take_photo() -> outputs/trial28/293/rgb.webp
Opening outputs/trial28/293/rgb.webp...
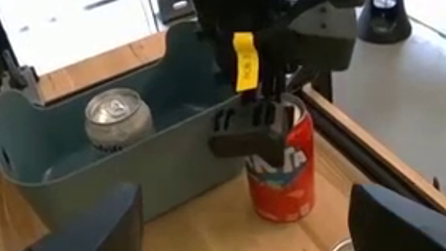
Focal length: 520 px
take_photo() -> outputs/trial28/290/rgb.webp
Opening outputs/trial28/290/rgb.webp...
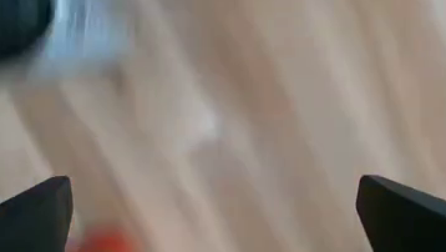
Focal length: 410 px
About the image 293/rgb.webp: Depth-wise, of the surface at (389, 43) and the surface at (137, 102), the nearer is the surface at (137, 102).
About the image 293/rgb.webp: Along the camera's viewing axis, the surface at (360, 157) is 22.3 inches out.
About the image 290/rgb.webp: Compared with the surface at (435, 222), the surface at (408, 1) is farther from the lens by 8.0 inches.
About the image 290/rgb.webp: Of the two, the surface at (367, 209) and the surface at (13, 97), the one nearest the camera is the surface at (367, 209).
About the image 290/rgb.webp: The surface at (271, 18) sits 11.3 inches from the camera.
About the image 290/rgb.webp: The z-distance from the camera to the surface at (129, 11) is 11.2 inches.
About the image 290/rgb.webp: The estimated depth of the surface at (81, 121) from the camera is 11.7 inches.
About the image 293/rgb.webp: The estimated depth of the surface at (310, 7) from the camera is 14.9 inches.
